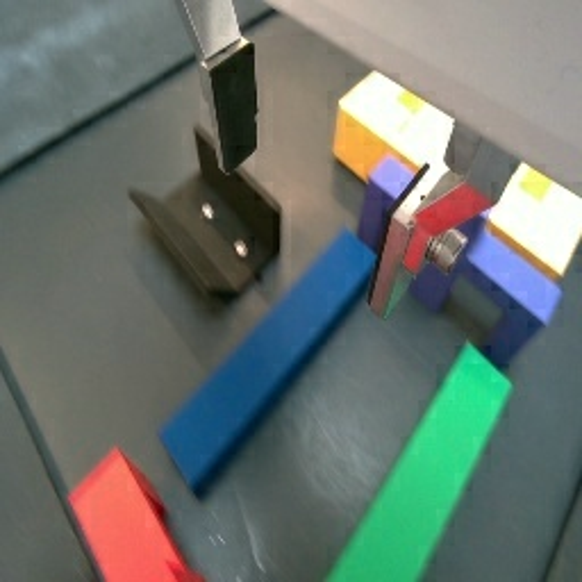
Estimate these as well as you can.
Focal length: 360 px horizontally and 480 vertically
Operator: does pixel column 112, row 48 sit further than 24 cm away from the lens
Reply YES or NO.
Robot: YES
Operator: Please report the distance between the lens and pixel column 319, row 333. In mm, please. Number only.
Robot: 276
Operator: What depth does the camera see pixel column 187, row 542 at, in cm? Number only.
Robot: 24.2
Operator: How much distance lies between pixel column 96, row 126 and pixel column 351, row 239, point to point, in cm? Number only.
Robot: 32.9
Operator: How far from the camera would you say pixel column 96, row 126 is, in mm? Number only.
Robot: 426
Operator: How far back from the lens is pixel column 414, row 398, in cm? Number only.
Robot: 29.0
